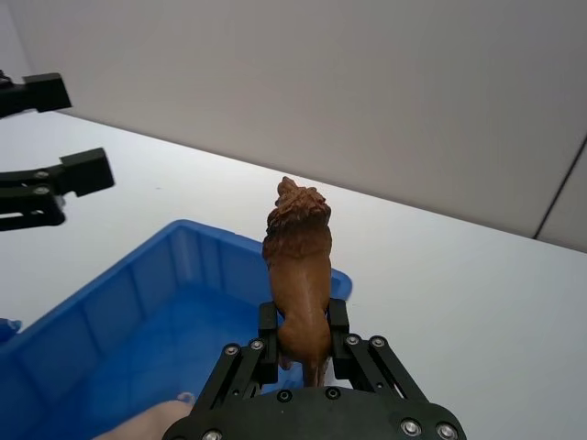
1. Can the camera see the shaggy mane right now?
Yes
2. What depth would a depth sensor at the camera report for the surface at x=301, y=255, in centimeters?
Approximately 16.8cm
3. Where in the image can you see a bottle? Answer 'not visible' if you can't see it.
not visible
